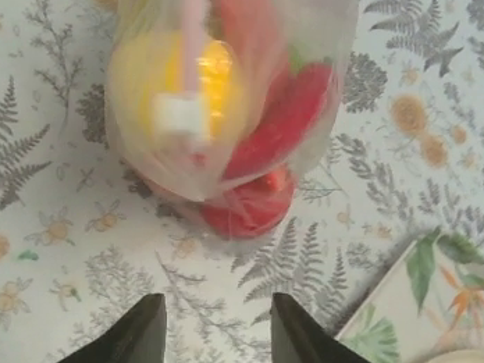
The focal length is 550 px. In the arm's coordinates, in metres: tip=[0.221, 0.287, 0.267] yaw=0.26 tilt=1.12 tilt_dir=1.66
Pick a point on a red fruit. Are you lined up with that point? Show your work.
Red fruit: pixel (251, 209)
Where the gripper would land if it went straight down: (103, 338)
Error right in the image ≈ 0.083 m
Error up in the image ≈ 0.082 m
Image right, in the arm's axes = (cos(yaw), sin(yaw)) = (cos(0.26), sin(0.26)) = (0.966, 0.257)
Image up, in the arm's axes = (-sin(yaw), cos(yaw)) = (-0.257, 0.966)
Move = error right * image right + error up * image up = 0.083 * (0.966, 0.257) + 0.082 * (-0.257, 0.966) = (0.059, 0.101) m
New position = tip + move = (0.221, 0.287) + (0.059, 0.101) = (0.280, 0.388) m
Distance to move = sqrt(0.059^2 + 0.101^2) = 0.117 m
Lined up (within 0.02 m)? 0.117 >= 0.02, so no
